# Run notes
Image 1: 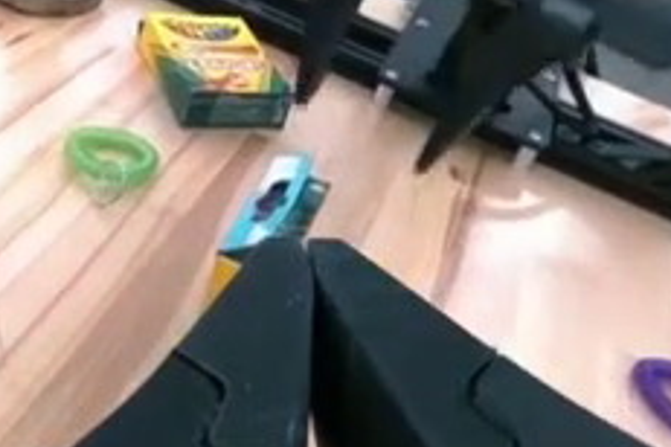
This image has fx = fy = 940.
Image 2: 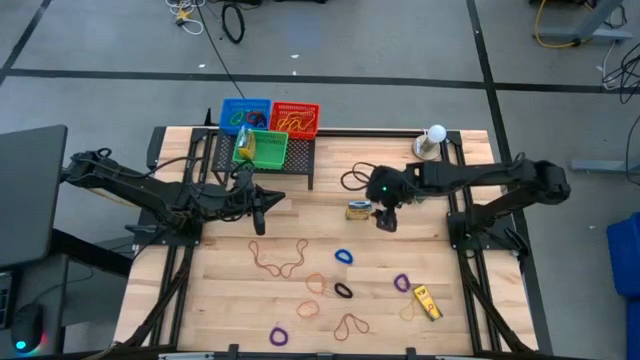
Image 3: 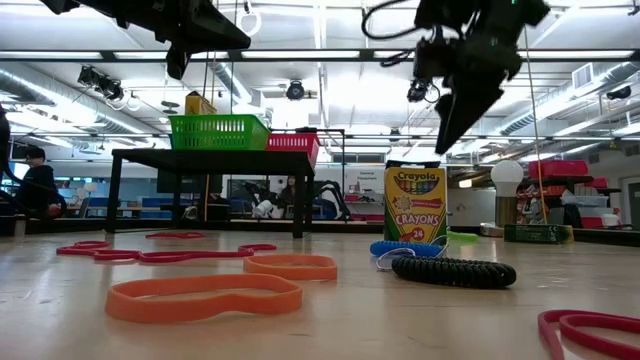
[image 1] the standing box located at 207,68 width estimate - 8.3 cm
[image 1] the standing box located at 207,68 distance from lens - 59.5 cm
